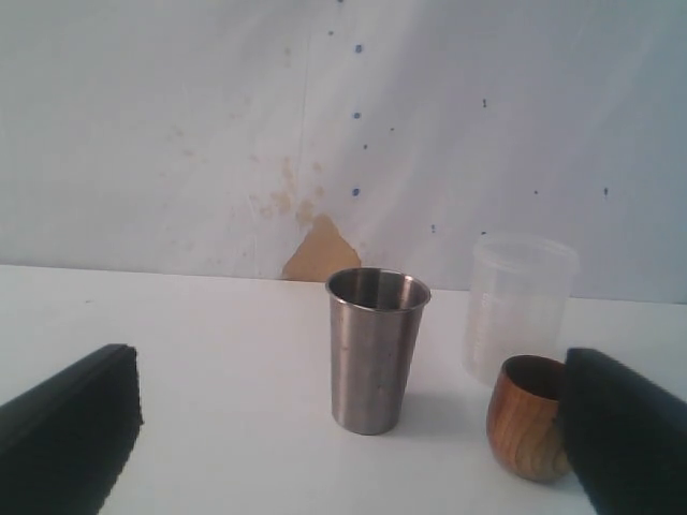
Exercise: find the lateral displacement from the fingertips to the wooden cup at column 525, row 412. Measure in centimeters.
13.2 cm to the right
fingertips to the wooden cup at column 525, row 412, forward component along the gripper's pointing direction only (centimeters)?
21.8 cm
